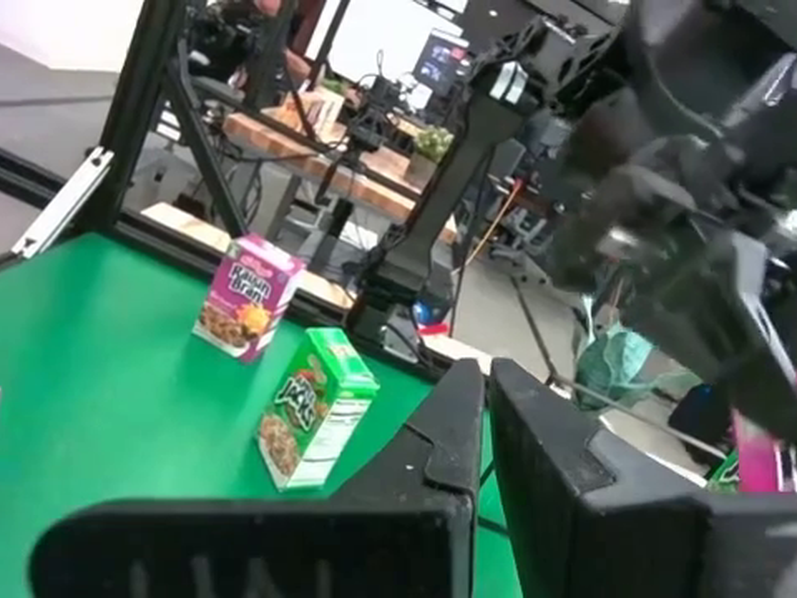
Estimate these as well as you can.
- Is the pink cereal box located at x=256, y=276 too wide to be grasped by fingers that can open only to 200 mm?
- No
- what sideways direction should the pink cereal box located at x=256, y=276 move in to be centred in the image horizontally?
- Right
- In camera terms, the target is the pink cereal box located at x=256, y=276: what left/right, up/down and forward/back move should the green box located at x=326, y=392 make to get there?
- 100 mm to the left, 98 mm up and 126 mm forward
